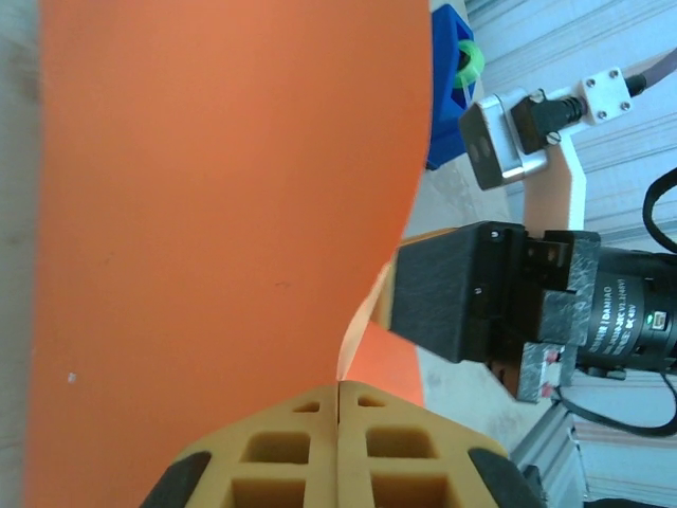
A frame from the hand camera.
Q1. Would you say point (673,196) or point (98,40) is farther from the camera?
[a] point (98,40)
[b] point (673,196)
A1. [b]

Q2. Checking: how far is point (160,288) from point (41,222)?
[a] 3 centimeters
[b] 27 centimeters
[c] 13 centimeters
[d] 6 centimeters
A2. [d]

Q3. Say the depth of point (123,412).
[a] 5 centimeters
[b] 9 centimeters
[c] 2 centimeters
[d] 17 centimeters
A3. [d]

Q4. Report the depth value at point (160,288).
[a] 69 centimeters
[b] 35 centimeters
[c] 9 centimeters
[d] 18 centimeters
A4. [d]

